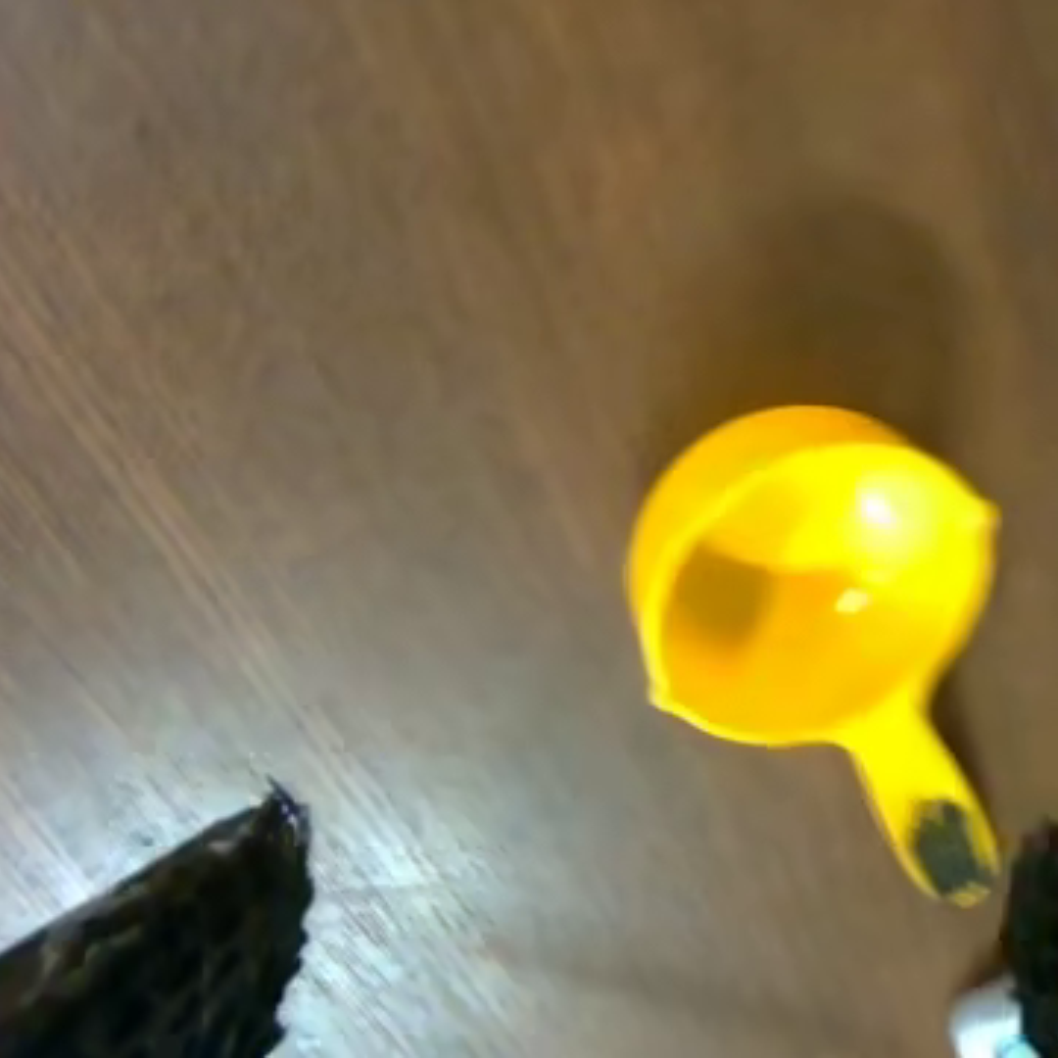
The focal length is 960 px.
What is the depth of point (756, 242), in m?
0.18
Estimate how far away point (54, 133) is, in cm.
14.9
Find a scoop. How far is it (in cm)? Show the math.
Pixel: (818, 574)
Edges: (782, 746), (966, 481)
Apparent size = sqrt((966 - 782)^2 + (746 - 481)^2) = 323 px
True size: about 6.2 cm
Distance from the camera = focal length * true size / apparent size = 960 * 6.2 / 323 = 18.4 cm
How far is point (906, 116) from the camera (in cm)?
17.4
